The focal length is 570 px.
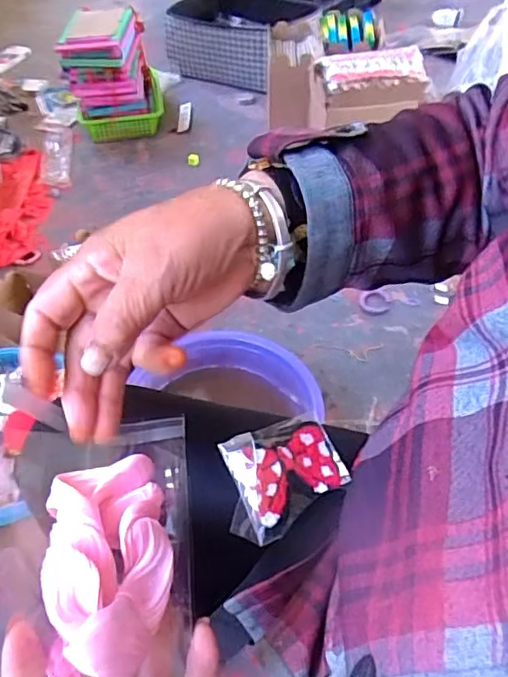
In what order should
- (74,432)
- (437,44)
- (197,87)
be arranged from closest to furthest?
(74,432) → (197,87) → (437,44)

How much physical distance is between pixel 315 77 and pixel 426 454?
1.321 m

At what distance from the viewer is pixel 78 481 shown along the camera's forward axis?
266 mm

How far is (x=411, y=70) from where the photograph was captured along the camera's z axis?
1374 mm

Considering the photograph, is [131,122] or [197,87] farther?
[197,87]

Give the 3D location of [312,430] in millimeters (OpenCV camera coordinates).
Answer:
(39, 62, 402)

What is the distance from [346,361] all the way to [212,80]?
4.046ft

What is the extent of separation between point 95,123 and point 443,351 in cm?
155.0

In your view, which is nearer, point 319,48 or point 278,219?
point 278,219

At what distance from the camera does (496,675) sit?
174mm

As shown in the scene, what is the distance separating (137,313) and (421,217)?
0.178 metres

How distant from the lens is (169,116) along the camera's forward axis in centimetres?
170.9

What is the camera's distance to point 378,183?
0.312 m

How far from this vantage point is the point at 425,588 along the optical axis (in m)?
0.210

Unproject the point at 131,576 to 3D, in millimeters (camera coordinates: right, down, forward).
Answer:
(-54, 103, 248)

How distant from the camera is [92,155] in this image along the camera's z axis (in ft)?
5.161

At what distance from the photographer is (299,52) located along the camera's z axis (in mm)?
1483

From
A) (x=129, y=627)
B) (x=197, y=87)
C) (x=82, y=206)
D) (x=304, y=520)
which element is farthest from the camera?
(x=197, y=87)

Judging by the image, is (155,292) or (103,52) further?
(103,52)

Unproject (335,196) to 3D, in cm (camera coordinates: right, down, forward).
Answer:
(4.1, -7.3, 29.6)

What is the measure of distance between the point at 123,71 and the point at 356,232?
1.424m

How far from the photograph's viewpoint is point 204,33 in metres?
1.795

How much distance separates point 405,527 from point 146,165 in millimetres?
1458
